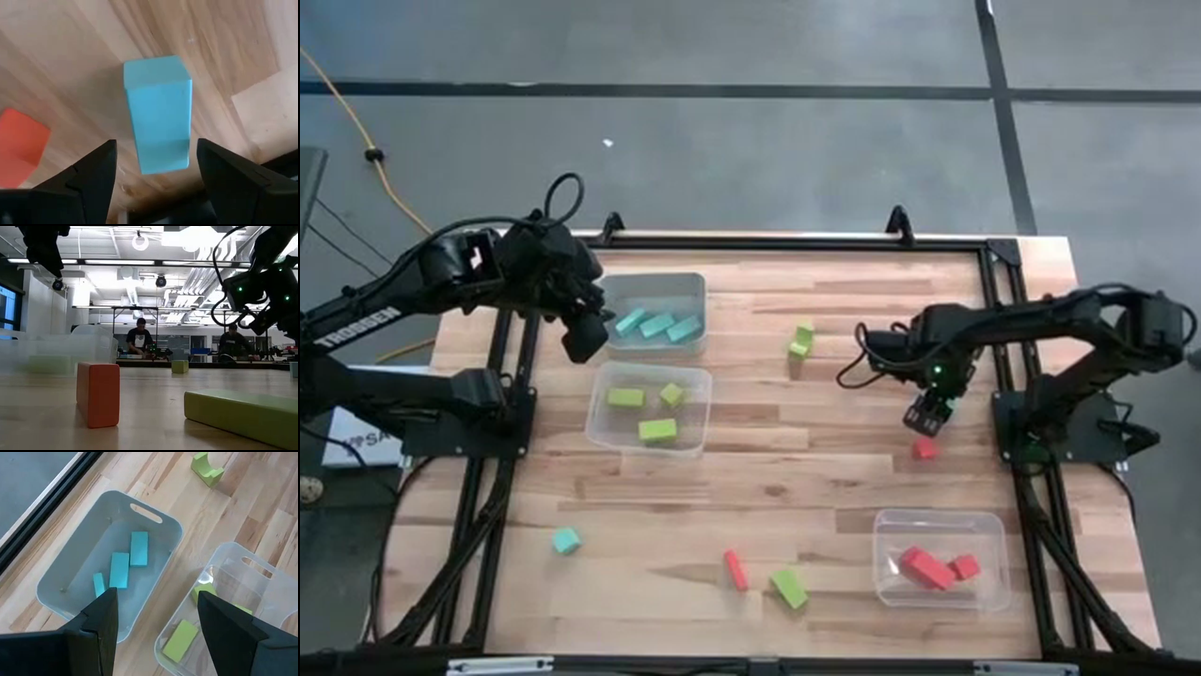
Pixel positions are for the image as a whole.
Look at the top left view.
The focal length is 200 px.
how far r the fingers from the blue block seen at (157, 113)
It measures 22mm.
